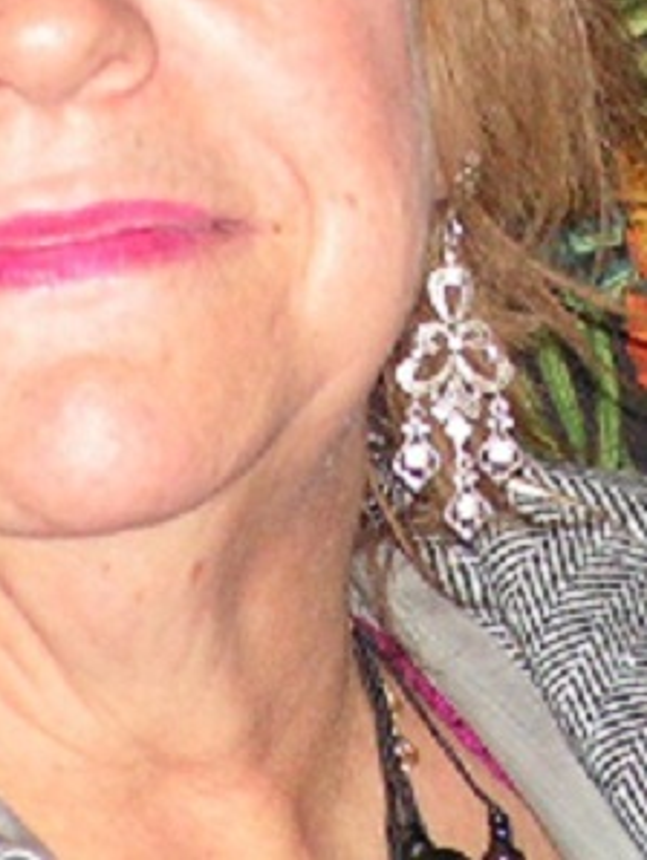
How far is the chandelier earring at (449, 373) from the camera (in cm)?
187.0
